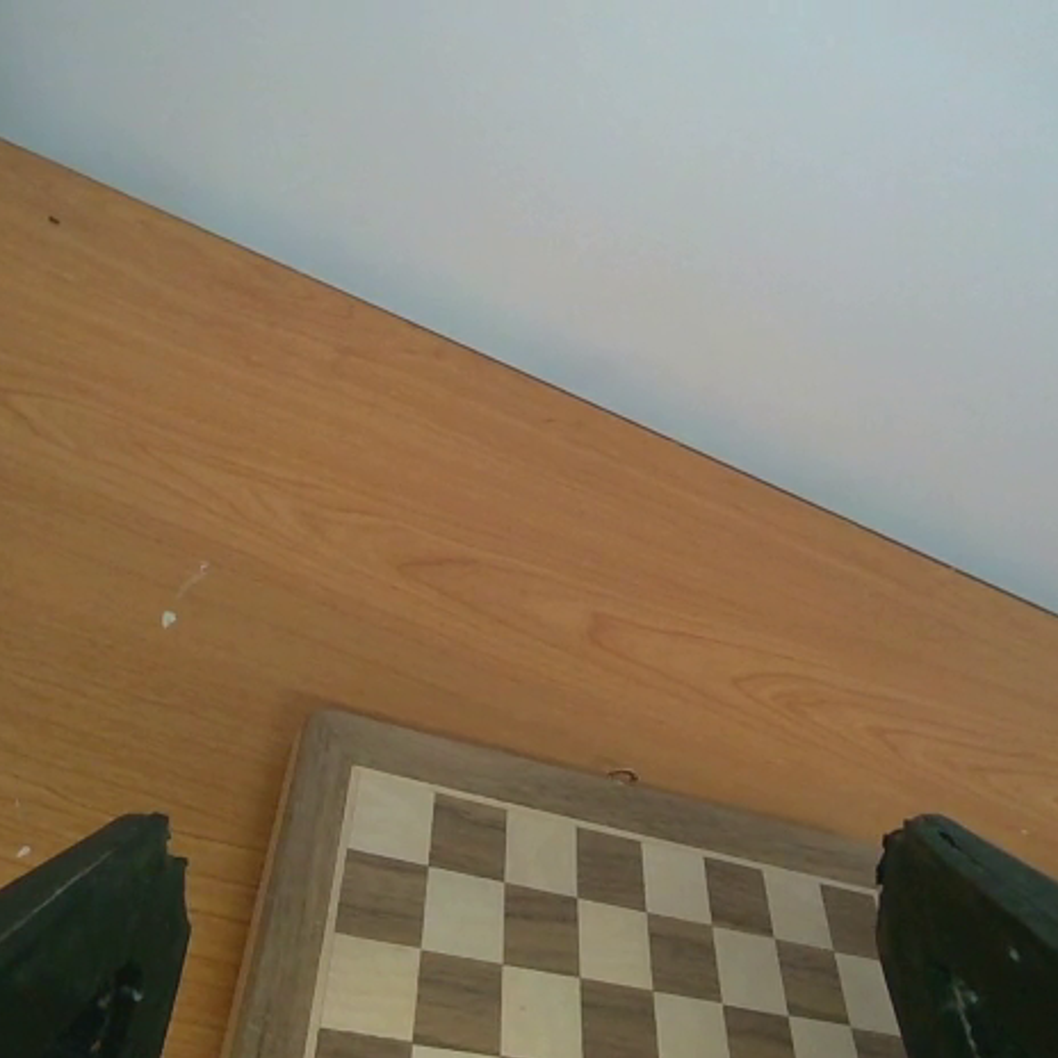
depth reading for the cream square at pixel (370, 974) = 0.291m.
the cream square at pixel (370, 974) width estimate = 0.030m.
